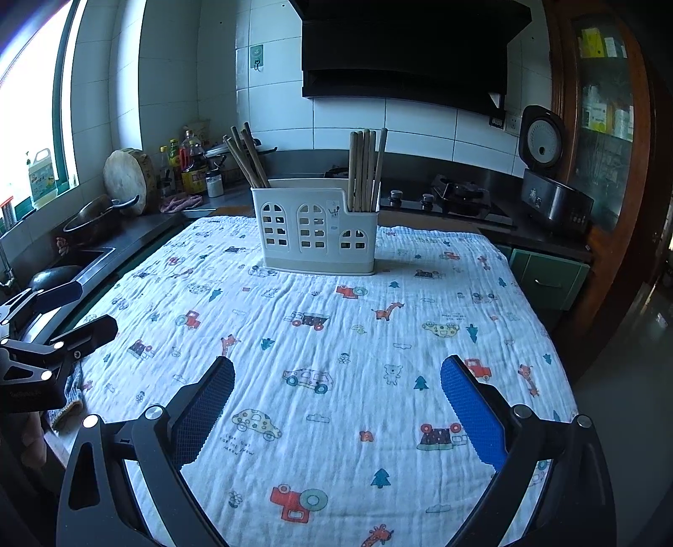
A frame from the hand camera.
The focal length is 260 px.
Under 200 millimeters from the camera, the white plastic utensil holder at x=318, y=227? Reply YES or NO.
NO
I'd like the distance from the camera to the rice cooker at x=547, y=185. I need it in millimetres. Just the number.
650
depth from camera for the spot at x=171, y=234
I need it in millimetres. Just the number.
777
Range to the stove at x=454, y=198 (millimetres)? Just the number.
835
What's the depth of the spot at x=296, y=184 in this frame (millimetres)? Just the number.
400
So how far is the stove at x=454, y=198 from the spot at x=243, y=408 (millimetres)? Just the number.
918
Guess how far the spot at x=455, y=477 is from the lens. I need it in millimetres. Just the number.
162
